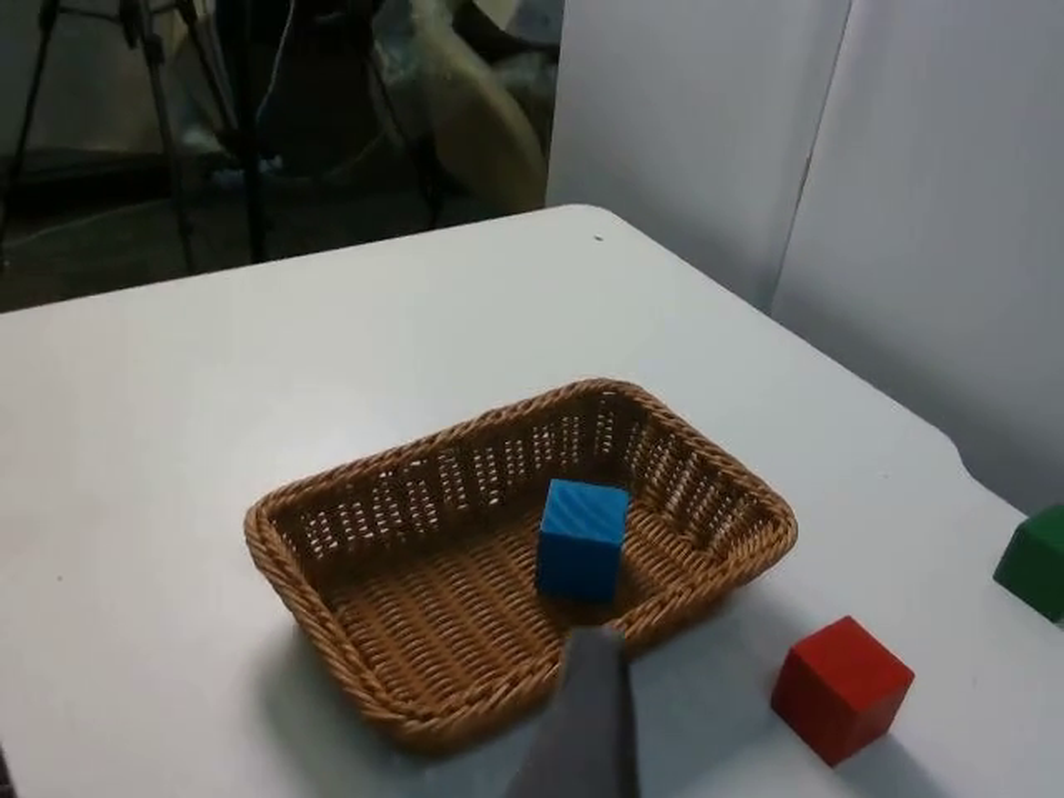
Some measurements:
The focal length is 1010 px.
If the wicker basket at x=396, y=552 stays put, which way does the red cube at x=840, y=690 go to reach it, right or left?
left
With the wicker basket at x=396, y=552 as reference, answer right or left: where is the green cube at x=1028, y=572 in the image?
right
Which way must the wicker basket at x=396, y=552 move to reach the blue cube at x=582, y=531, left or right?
right
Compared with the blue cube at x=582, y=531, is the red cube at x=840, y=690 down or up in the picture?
down
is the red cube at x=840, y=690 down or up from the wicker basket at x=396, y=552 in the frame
down
